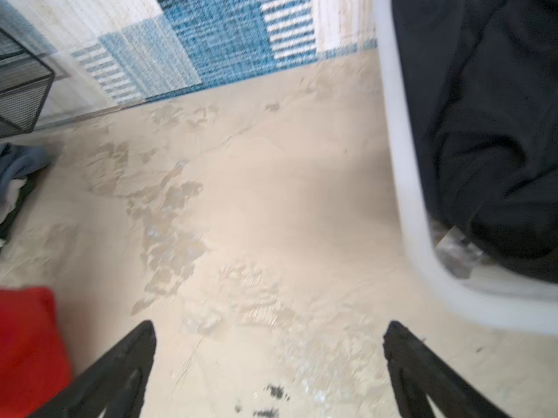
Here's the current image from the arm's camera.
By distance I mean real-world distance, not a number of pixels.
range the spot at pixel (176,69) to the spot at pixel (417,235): 45 cm
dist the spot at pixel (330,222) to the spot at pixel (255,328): 13 cm
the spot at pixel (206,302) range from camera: 26 cm
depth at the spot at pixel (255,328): 24 cm
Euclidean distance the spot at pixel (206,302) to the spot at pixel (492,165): 28 cm
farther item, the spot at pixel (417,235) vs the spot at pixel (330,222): the spot at pixel (330,222)
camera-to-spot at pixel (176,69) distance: 41 cm
